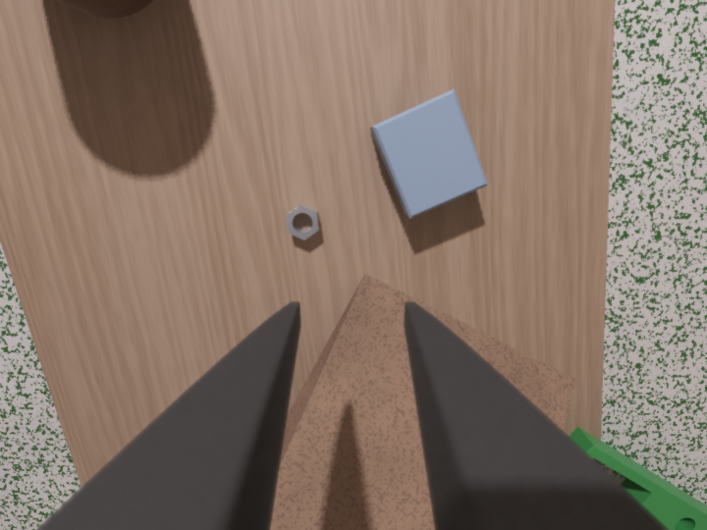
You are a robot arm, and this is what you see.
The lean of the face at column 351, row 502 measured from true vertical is 60°.
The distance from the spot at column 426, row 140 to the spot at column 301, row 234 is 78 mm.
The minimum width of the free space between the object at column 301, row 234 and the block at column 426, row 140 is 42 mm.
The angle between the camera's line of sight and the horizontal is 75°.
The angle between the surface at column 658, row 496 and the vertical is 90°.
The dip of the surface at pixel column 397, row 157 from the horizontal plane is 0°.
